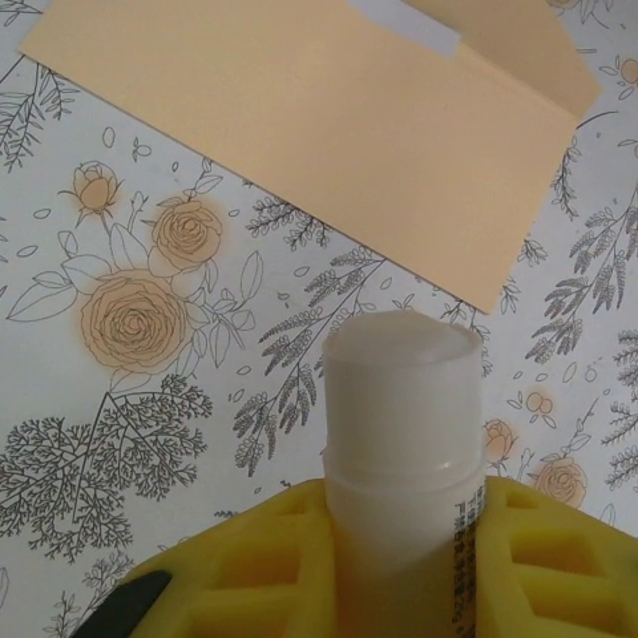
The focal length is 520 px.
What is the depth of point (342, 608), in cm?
7.8
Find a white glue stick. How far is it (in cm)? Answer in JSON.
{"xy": [404, 457], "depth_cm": 6.8}
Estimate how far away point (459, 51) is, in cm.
24.3
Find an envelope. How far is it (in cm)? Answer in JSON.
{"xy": [422, 152], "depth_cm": 23.5}
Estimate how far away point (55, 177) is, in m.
0.202
